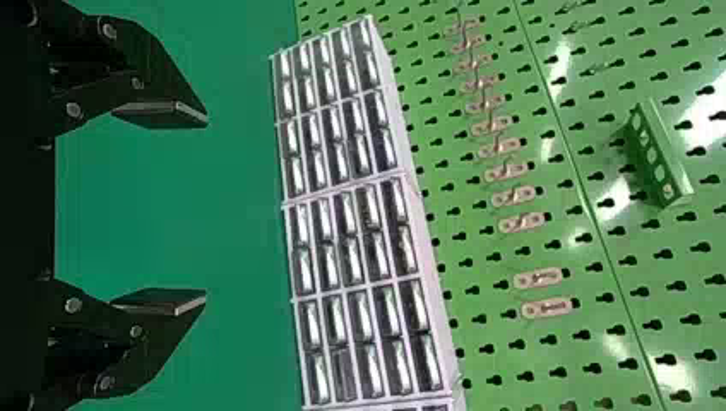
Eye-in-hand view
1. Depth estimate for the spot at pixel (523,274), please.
63.2 centimeters from the camera.
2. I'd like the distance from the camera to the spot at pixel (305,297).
It's roughly 58.6 centimeters from the lens.
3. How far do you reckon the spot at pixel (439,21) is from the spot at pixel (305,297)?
It's about 65.5 centimeters.
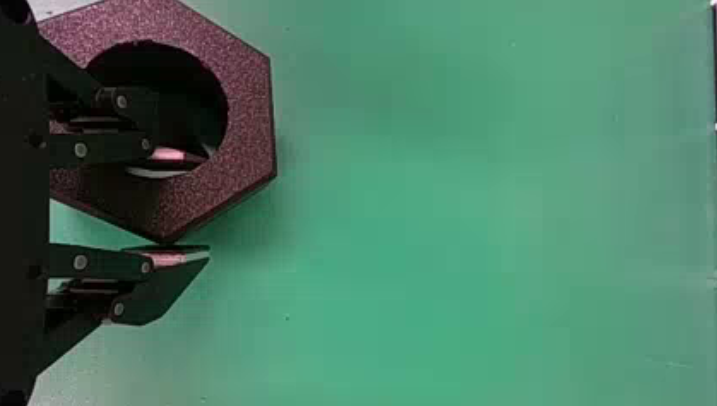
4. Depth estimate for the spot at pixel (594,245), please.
29.7 centimeters from the camera.
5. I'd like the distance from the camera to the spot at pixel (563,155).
It's roughly 29.7 centimeters from the lens.
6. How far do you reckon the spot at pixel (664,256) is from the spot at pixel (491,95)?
It's about 22.7 centimeters.
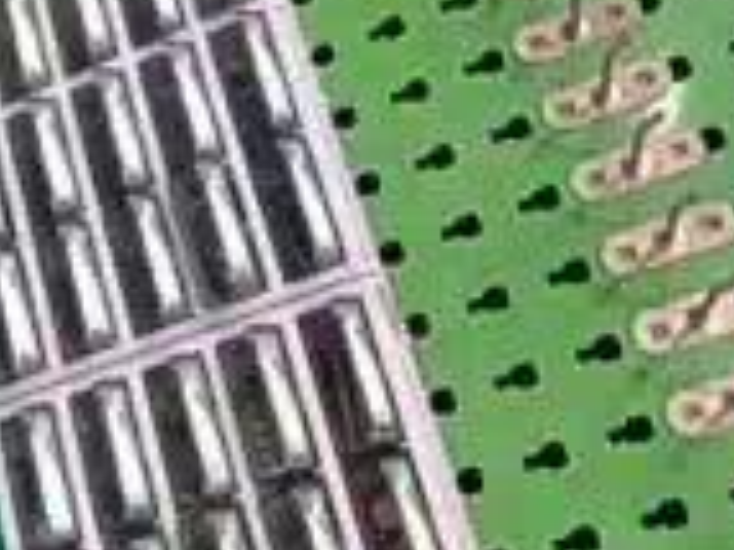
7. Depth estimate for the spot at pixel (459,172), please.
71.9 centimeters from the camera.
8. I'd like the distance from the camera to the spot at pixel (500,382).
It's roughly 68.5 centimeters from the lens.
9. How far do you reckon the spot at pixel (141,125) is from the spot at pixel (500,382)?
It's about 26.4 centimeters.
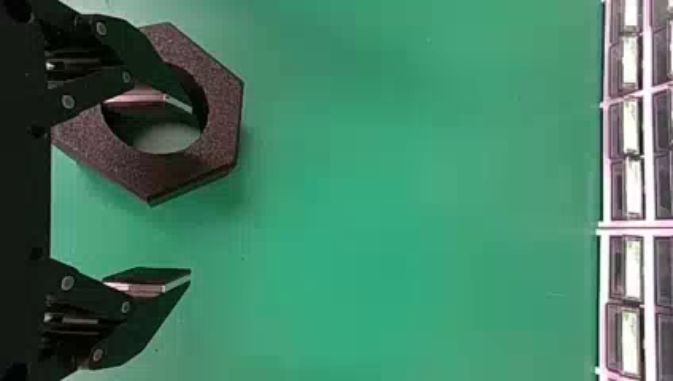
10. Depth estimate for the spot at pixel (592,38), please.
45.3 centimeters from the camera.
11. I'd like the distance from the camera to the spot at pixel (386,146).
It's roughly 29.9 centimeters from the lens.
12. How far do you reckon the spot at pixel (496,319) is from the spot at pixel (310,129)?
It's about 25.7 centimeters.
